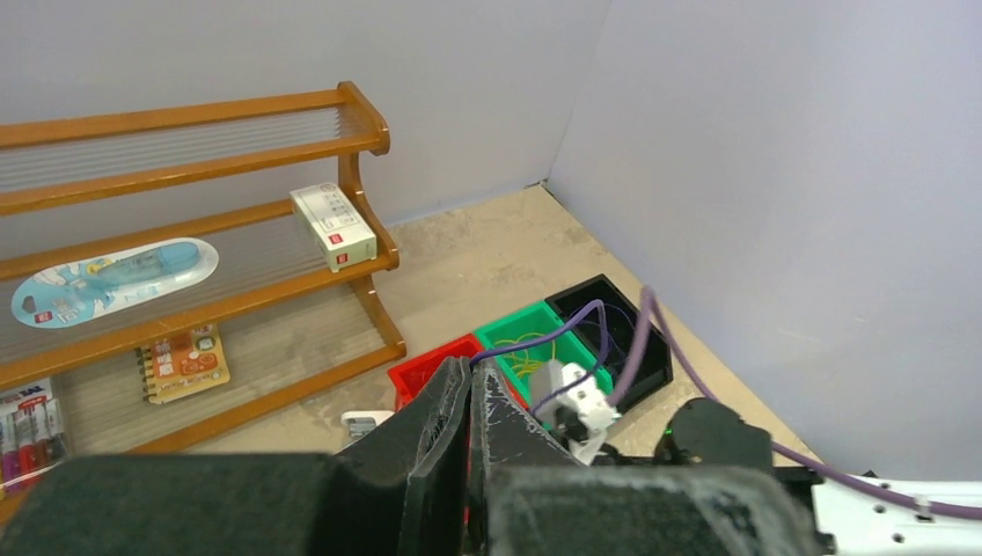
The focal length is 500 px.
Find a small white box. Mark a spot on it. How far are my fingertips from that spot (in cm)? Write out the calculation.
Where the fingertips would meet: pixel (472, 367), depth ≈ 14.8 cm
Small white box: pixel (332, 226), depth ≈ 54.7 cm
Ahead = object depth - fingertip depth = 54.7 - 14.8 = 39.9 cm
Right of the fingertips ≈ -17.4 cm
Down from the fingertips ≈ -8.7 cm
Total distance = √(ahead² + right² + down²) = √(39.9² + (-17.4)² + (-8.7)²) = 44.4 cm
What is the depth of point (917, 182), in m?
0.568
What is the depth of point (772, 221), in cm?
71.4
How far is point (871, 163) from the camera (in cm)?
59.8
